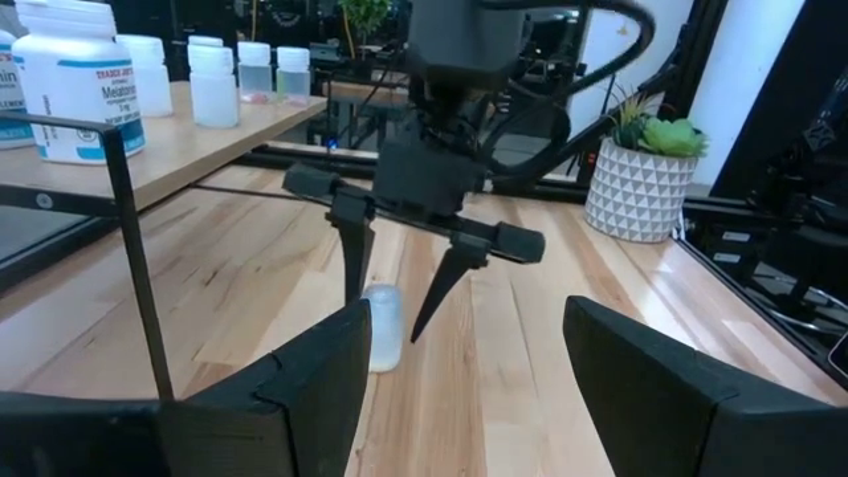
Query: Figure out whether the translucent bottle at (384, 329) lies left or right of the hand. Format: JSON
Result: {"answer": "left"}
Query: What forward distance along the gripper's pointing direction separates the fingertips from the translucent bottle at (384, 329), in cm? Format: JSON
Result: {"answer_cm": 17.5}
